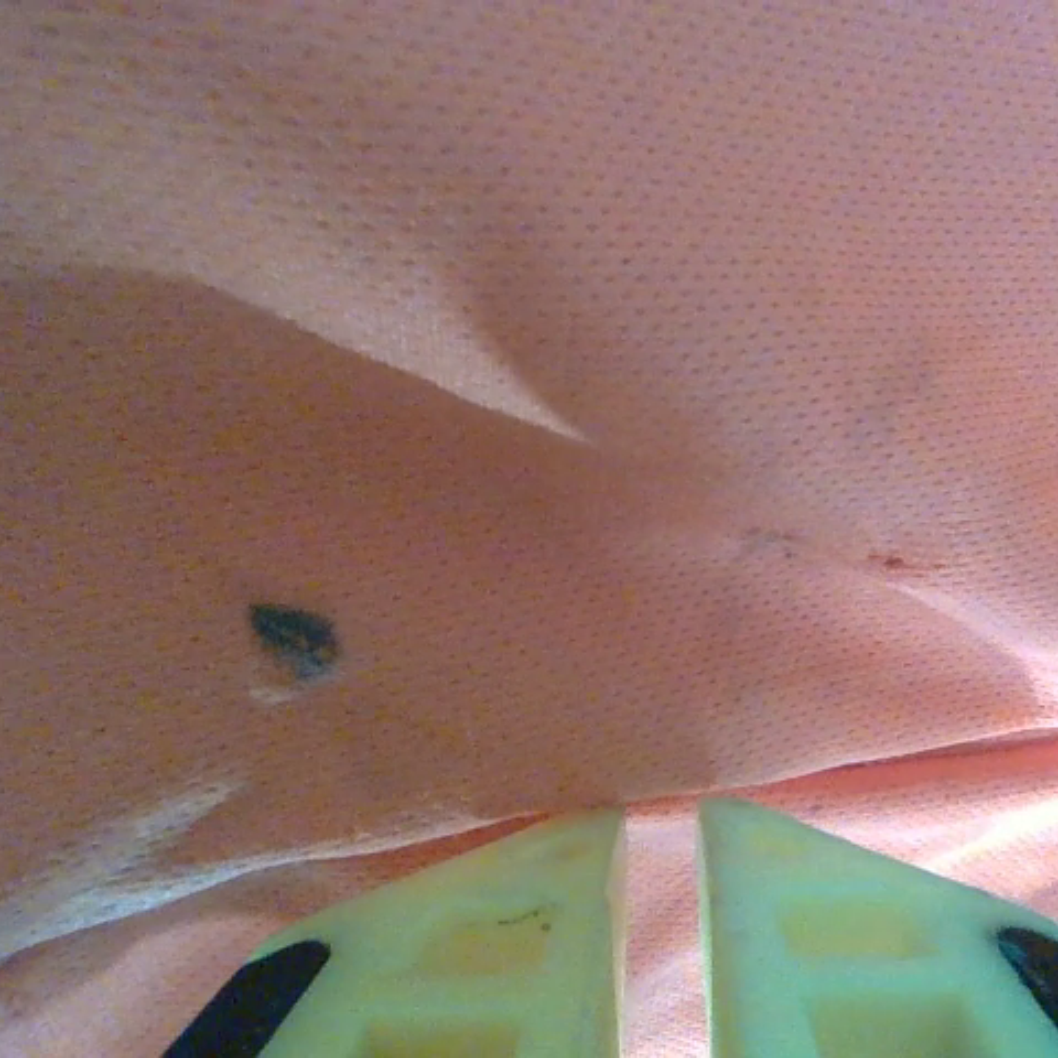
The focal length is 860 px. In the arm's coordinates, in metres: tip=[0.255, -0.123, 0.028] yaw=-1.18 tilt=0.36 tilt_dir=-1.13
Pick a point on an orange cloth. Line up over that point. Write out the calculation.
Orange cloth: pixel (730, 395)
Spot straight below the gripper: (648, 816)
Error right in the picture ≈ 0.011 m
Error up in the picture ≈ 0.047 m
Picture right, in the arm's axes = (cos(yaw), sin(yaw)) = (cos(-1.18), sin(-1.18)) = (0.381, -0.925)
Picture up, in the arm's axes = (-sin(yaw), cos(yaw)) = (0.925, 0.381)
Move = error right × picture right + error up × picture up = 0.011 × (0.381, -0.925) + 0.047 × (0.925, 0.381) = (0.048, 0.008) m
Goal = tip + move = (0.255, -0.123) + (0.048, 0.008) = (0.303, -0.115) m
Distance to move = √(0.048² + 0.008²) = 0.049 m
Lined up already (within 0.02 m)? 0.049 ≥ 0.02, so no
